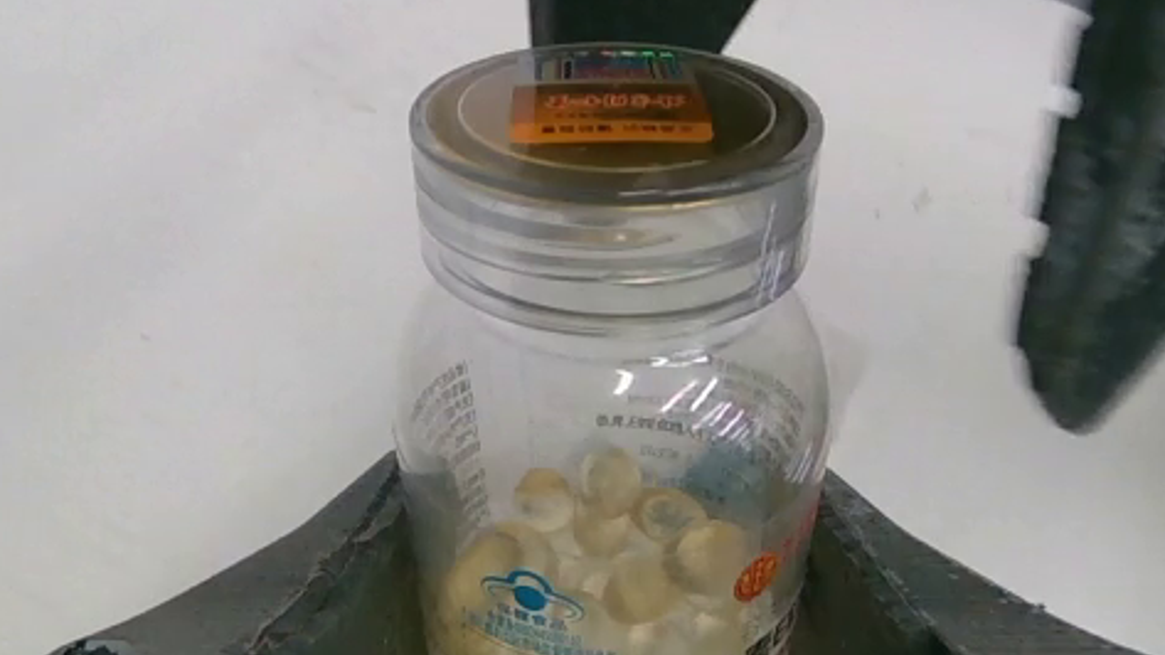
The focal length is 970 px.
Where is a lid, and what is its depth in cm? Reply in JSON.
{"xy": [599, 183], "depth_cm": 7.9}
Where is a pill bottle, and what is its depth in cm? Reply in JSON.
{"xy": [609, 422], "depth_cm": 9.2}
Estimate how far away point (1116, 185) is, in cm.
6.9
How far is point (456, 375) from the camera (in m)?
0.096
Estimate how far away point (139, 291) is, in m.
0.377
